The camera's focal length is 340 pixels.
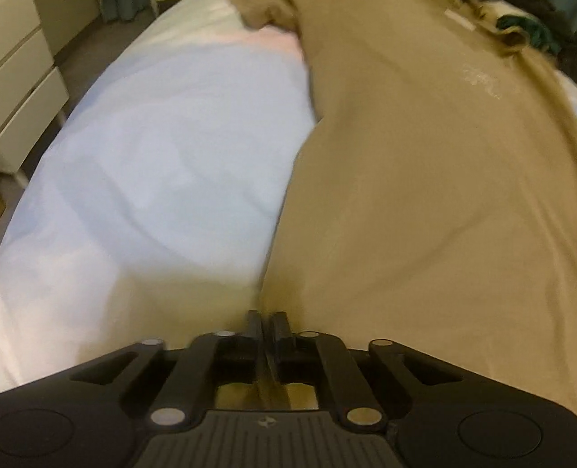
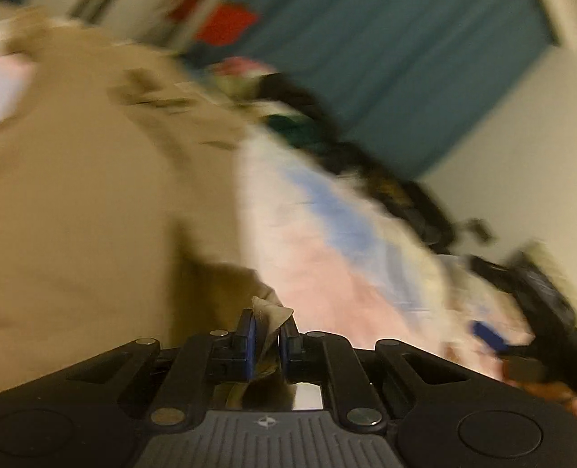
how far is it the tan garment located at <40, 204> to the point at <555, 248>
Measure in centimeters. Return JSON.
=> {"result_cm": 175.0}
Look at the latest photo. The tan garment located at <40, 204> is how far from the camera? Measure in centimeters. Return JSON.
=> {"result_cm": 19.8}
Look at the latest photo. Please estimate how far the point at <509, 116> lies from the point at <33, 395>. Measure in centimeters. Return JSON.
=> {"result_cm": 236.8}
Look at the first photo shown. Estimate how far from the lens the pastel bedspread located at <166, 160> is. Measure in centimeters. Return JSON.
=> {"result_cm": 27.7}
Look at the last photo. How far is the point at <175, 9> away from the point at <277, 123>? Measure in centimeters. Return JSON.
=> {"result_cm": 61.4}
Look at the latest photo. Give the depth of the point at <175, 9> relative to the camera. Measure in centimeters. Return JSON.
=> {"result_cm": 97.1}
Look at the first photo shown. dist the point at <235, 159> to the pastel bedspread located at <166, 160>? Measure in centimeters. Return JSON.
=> {"result_cm": 6.1}
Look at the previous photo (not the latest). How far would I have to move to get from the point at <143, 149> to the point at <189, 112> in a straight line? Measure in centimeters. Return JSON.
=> {"result_cm": 5.9}
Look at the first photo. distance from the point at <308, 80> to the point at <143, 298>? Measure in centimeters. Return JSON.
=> {"result_cm": 27.8}
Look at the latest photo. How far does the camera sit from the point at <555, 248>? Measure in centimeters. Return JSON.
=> {"result_cm": 120.2}
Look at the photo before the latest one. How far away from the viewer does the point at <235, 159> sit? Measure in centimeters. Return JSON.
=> {"result_cm": 28.7}
